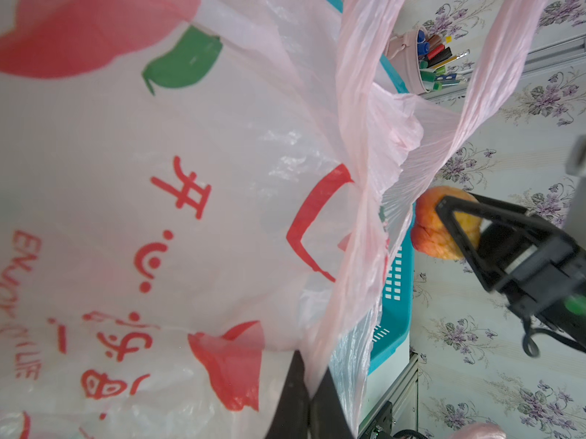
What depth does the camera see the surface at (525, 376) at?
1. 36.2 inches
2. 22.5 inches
2
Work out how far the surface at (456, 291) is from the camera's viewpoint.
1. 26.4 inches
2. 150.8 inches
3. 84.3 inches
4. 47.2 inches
1
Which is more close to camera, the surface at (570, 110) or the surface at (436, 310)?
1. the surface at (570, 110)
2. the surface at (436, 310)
1
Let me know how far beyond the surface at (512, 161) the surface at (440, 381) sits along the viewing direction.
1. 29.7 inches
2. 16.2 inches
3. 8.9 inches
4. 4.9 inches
4
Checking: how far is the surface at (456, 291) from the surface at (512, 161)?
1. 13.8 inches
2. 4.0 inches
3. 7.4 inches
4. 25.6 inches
1
